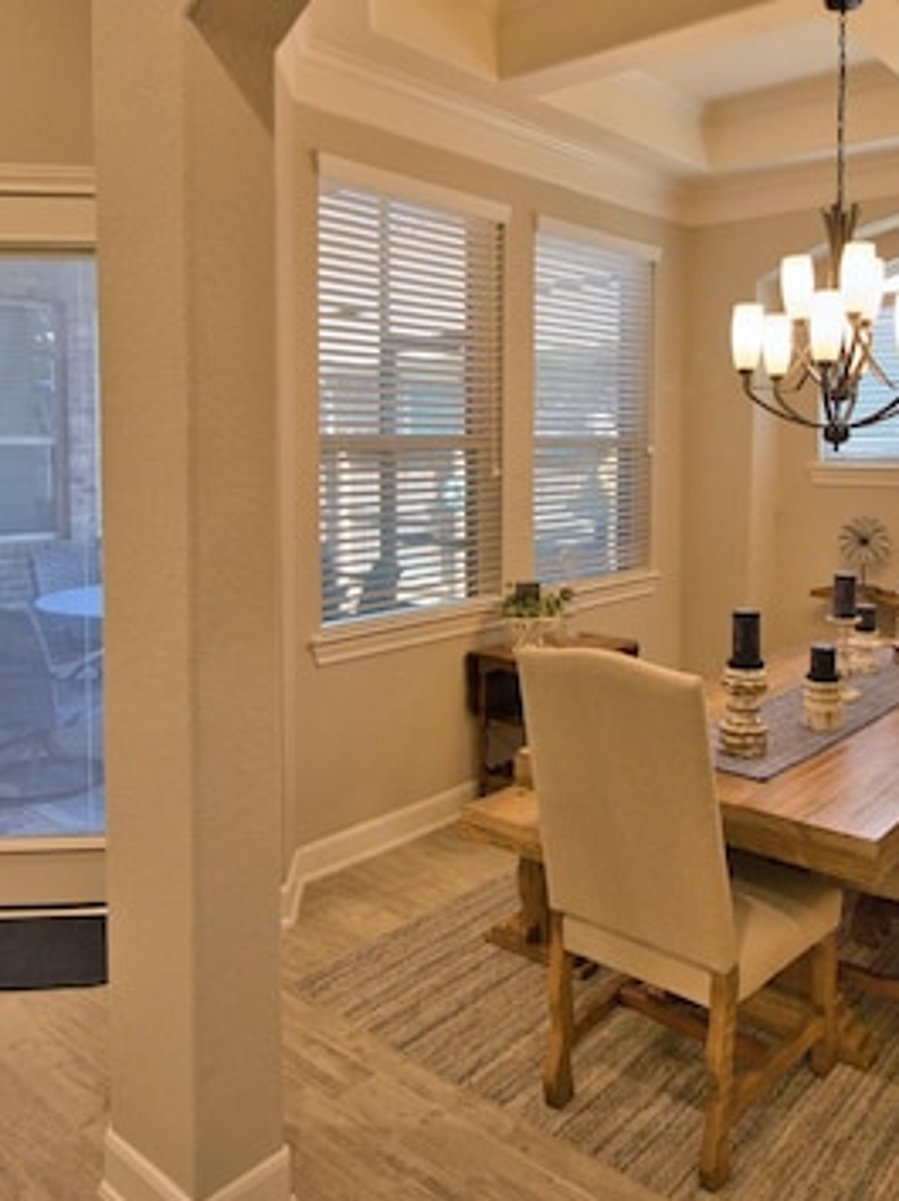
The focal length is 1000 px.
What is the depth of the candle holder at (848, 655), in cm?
350.6
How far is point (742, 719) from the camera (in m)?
2.63
